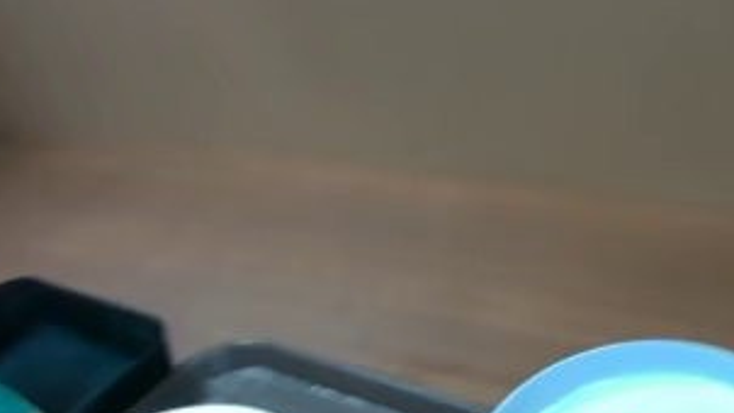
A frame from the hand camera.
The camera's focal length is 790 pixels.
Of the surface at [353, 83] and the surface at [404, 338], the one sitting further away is the surface at [353, 83].
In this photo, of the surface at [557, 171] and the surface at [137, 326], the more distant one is the surface at [557, 171].
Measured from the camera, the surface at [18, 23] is 925 millimeters away.
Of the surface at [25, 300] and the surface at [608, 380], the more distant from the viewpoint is the surface at [25, 300].
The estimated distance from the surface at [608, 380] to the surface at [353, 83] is 389 millimeters.
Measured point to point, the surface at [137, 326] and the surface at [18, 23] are 509 millimeters apart.
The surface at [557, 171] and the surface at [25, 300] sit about 420 millimeters from each other.
